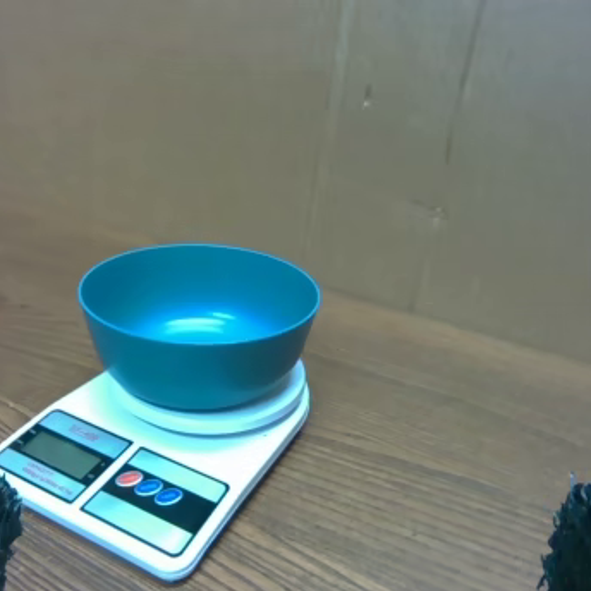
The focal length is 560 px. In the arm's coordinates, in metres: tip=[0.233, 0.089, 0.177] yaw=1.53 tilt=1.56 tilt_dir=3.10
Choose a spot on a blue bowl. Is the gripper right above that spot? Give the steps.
Blue bowl: pixel (201, 310)
Where the gripper would land: below the image
Error right in the image ≈ -0.061 m
Error up in the image ≈ 0.356 m
Image right, in the arm's axes = (cos(yaw), sin(yaw)) = (cos(1.53), sin(1.53)) = (0.041, 0.999)
Image up, in the arm's axes = (-sin(yaw), cos(yaw)) = (-0.999, 0.041)
Move = error right × image right + error up × image up = -0.061 × (0.041, 0.999) + 0.356 × (-0.999, 0.041) = (-0.358, -0.046) m
New position = tip + move = (0.233, 0.089) + (-0.358, -0.046) = (-0.125, 0.043) m
Distance to move = √((-0.358)² + (-0.046)²) = 0.361 m
Lined up (within 0.02 m)? 0.361 ≥ 0.02, so no
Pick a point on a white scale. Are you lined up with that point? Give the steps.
White scale: pixel (141, 473)
Where the gripper would land: below the image
Error right in the image ≈ -0.072 m
Error up in the image ≈ 0.192 m
Image right, in the arm's axes = (cos(yaw), sin(yaw)) = (cos(1.53), sin(1.53)) = (0.041, 0.999)
Image up, in the arm's axes = (-sin(yaw), cos(yaw)) = (-0.999, 0.041)
Move = error right × image right + error up × image up = -0.072 × (0.041, 0.999) + 0.192 × (-0.999, 0.041) = (-0.195, -0.064) m
New position = tip + move = (0.233, 0.089) + (-0.195, -0.064) = (0.038, 0.025) m
Distance to move = √((-0.195)² + (-0.064)²) = 0.205 m
Lined up (within 0.02 m)? 0.205 ≥ 0.02, so no
